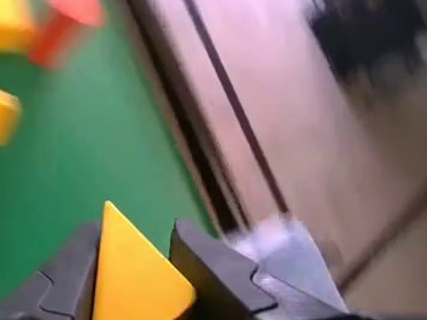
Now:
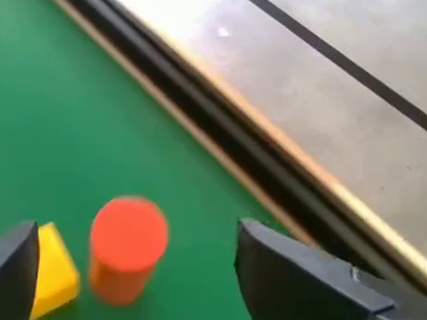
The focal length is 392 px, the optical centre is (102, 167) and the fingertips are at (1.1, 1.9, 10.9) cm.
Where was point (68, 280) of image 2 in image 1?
[18, 21]
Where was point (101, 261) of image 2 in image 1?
[56, 11]
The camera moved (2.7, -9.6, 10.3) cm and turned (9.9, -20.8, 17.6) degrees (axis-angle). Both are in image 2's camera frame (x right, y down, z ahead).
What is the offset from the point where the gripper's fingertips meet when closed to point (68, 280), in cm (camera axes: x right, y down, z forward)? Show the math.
In image 1: (18, 21)
Lens distortion: small
With the camera's turn undone = (18, 21) rotated by (-9.9, 20.8, -17.6) degrees = (133, 105)
Parallax in y = 105 − 280 = -175 px
Pixels from centre = 105 − 167 = -62 px
Depth = (focal length × move down − pixels from centre × move ahead) ÷ parallax = (392 × (-9.6) − (-62) × 10.3) ÷ (-175) = (-3763.2 − (-638.6)) ÷ (-175) = -3124.6 ÷ (-175) = 17.9 cm
Right of the camera = (x − centre x) × depth ÷ focal length = (68 − 102) × 17.9 ÷ 392 = -1.6 cm
Down from the camera = (y − centre y) × depth ÷ focal length = (280 − 167) × 17.9 ÷ 392 = 5.2 cm
Offset = (right, down, depth) − fingertips = (-1.6, 5.2, 17.9) − (1.1, 1.9, 10.9) = (-2.7, 3.3, 7.0) cm
Would the fingertips close on that exact spot? no
